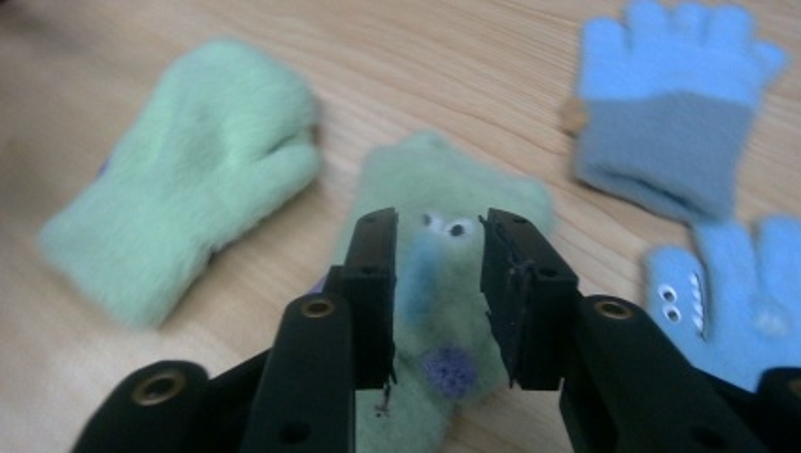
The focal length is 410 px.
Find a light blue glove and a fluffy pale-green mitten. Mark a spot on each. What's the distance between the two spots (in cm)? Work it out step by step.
Light blue glove: pixel (724, 302), depth ≈ 13.8 cm
Fluffy pale-green mitten: pixel (212, 159), depth ≈ 15.3 cm
Gap across the image ≈ 18.7 cm
Depth gap = 15.3 - 13.8 = 1.5 cm
Straight-line distance = √(gap across the image² + depth gap²) = √(18.7² + 1.5²) = 18.8 cm
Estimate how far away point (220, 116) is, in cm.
15.6
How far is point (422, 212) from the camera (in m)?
0.133
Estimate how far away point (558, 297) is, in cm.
7.3
